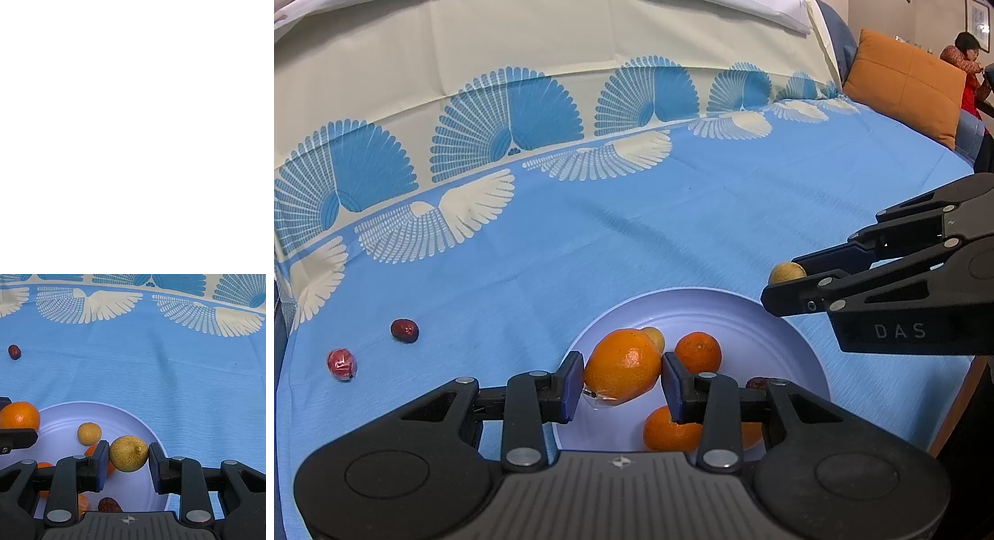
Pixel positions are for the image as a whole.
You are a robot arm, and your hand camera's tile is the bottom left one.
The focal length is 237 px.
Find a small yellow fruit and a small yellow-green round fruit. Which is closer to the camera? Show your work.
Small yellow fruit: at (89, 433), depth: about 26.6 cm
Small yellow-green round fruit: at (128, 453), depth: about 12.7 cm
Comparison: 12.7 < 26.6
Answer: small yellow-green round fruit
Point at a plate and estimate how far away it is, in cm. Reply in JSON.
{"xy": [131, 420], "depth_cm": 27.6}
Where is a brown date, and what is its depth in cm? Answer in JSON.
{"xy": [110, 504], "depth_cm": 21.0}
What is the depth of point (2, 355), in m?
0.41
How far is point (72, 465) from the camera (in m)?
0.09
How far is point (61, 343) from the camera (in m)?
0.42
